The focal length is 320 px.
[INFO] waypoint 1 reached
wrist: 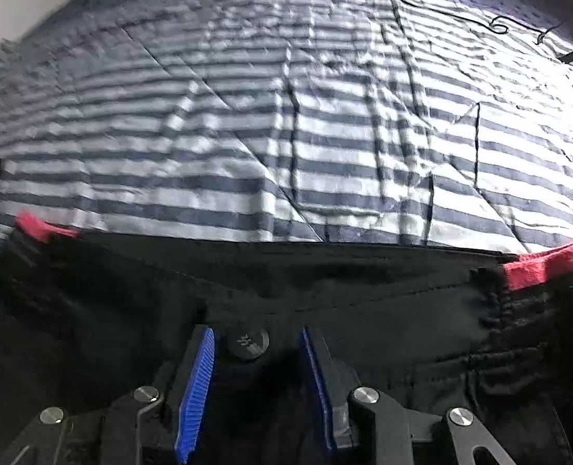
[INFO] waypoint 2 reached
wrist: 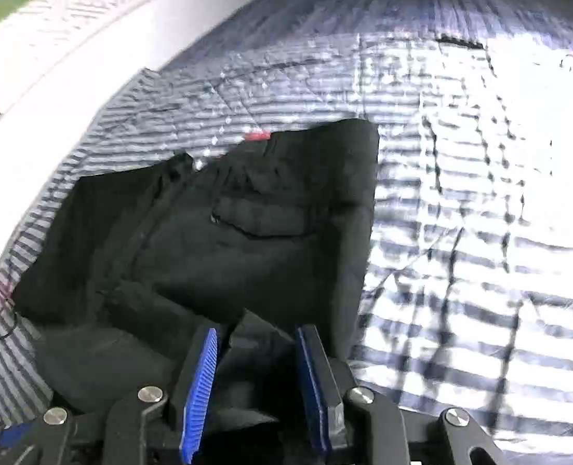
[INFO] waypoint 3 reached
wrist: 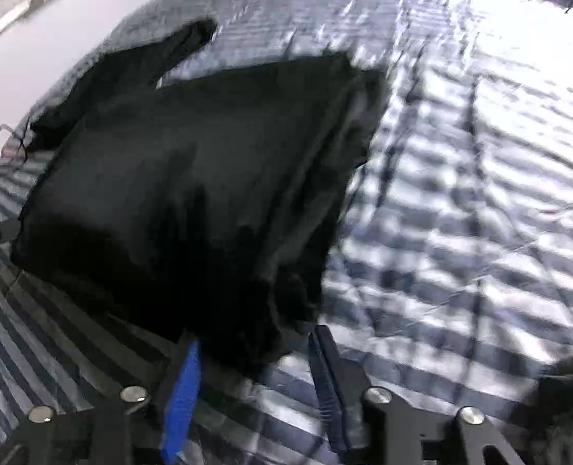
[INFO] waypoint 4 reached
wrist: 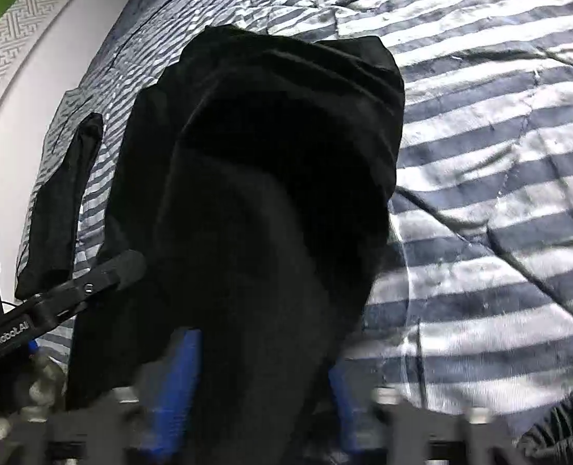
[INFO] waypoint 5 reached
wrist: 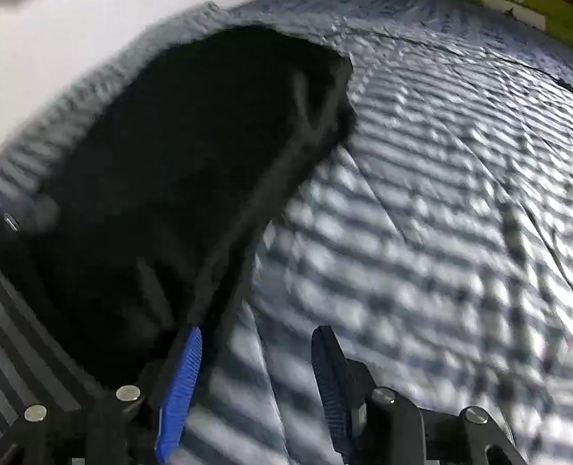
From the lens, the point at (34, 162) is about 27 cm away.
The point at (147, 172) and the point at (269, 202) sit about 9 cm from each other.
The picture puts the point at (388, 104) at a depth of 27 cm.
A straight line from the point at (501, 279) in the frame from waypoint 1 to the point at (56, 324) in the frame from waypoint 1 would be 23 cm long.
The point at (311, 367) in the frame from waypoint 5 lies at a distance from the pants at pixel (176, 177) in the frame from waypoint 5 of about 13 cm.
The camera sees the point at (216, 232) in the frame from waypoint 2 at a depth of 25 cm.
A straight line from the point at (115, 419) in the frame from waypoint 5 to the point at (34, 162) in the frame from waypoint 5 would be 34 cm long.
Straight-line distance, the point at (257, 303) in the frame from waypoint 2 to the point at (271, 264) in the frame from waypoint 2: 3 cm.
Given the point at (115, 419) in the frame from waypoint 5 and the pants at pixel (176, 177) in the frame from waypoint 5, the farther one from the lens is the pants at pixel (176, 177) in the frame from waypoint 5.
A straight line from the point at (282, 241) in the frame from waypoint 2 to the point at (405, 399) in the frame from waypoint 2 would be 13 cm long.
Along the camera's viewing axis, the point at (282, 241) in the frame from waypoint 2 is 22 cm out.
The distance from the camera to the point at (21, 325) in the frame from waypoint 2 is 31 cm.
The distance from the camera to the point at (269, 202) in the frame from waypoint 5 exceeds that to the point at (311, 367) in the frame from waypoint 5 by 5 cm.
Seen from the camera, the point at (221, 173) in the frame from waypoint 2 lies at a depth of 28 cm.
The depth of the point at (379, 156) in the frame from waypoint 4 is 12 cm.
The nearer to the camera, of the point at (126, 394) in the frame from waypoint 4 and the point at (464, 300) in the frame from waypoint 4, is the point at (126, 394) in the frame from waypoint 4.
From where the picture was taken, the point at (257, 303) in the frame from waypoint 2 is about 20 cm away.
